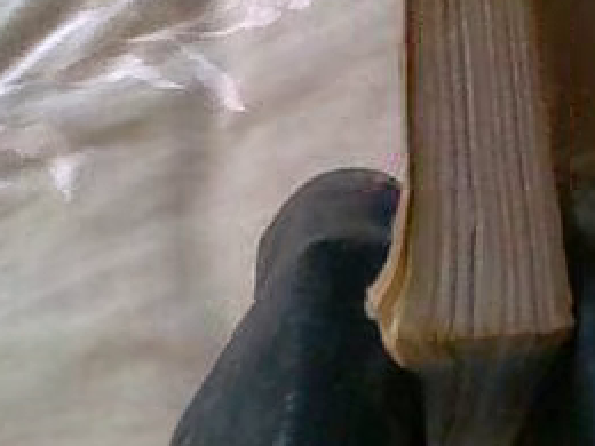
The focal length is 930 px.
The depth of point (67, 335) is 10.5in.
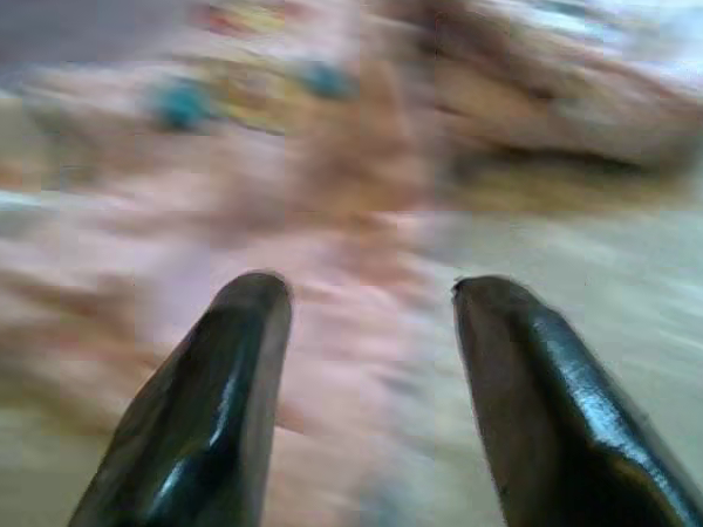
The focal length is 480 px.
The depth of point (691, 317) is 10.2in.
